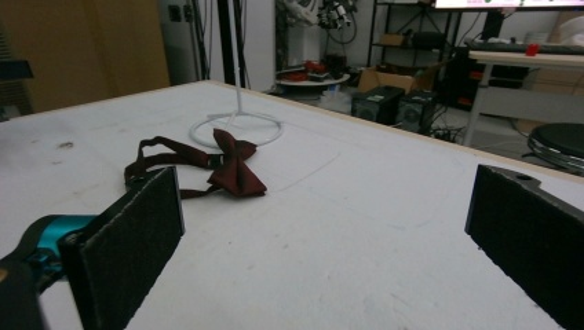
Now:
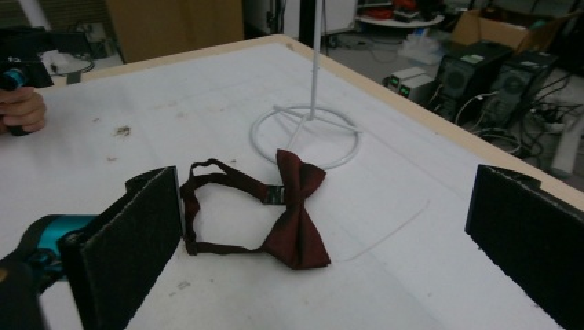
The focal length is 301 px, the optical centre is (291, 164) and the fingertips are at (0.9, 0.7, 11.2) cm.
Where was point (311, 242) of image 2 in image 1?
[249, 177]
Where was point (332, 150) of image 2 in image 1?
[260, 135]
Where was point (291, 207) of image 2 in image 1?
[230, 159]
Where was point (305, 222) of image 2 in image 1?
[242, 166]
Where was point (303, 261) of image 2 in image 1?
[244, 190]
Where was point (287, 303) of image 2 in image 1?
[234, 219]
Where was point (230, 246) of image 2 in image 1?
[182, 192]
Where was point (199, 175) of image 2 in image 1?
[147, 156]
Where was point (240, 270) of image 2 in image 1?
[192, 207]
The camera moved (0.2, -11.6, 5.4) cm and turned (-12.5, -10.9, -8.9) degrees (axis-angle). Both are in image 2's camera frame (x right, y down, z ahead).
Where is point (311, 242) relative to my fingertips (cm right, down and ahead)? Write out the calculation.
Match in image 1: (249, 177)
Lens distortion: small
With the camera's turn undone = (249, 177) rotated by (12.5, 10.9, 8.9) degrees = (310, 109)
Parallax in y = 109 - 242 = -133 px
Pixels from centre = 109 - 164 = -55 px
Depth = (focal length × move down - pixels from centre × move ahead) / parallax = (301 × (-11.6) - (-55) × 5.4) / (-133) = (-3491.6 - (-297)) / (-133) = -3194.6 / (-133) = 24.0 cm
Right of the camera = (x - centre x) × depth / focal length = (311 - 291) × 24.0 / 301 = 1.6 cm
Down from the camera = (y - centre y) × depth / focal length = (242 - 164) × 24.0 / 301 = 6.2 cm
Offset = (right, down, depth) - fingertips = (1.6, 6.2, 24.0) - (0.9, 0.7, 11.2) = (0.7, 5.5, 12.8) cm
Would the fingertips close on that exact spot? no
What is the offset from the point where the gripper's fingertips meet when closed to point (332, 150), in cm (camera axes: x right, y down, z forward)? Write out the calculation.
Match in image 1: (260, 135)
Lens distortion: small
With the camera's turn undone = (260, 135) rotated by (12.5, 10.9, 8.9) degrees = (328, 66)
Parallax in y = 66 - 150 = -84 px
Pixels from centre = 66 - 164 = -98 px
Depth = (focal length × move down - pixels from centre × move ahead) / parallax = (301 × (-11.6) - (-98) × 5.4) / (-84) = (-3491.6 - (-529.2)) / (-84) = -2962.4 / (-84) = 35.3 cm
Right of the camera = (x - centre x) × depth / focal length = (332 - 291) × 35.3 / 301 = 4.8 cm
Down from the camera = (y - centre y) × depth / focal length = (150 - 164) × 35.3 / 301 = -1.6 cm
Offset = (right, down, depth) - fingertips = (4.8, -1.6, 35.3) - (0.9, 0.7, 11.2) = (3.9, -2.3, 24.1) cm
Would the fingertips close on that exact spot? no
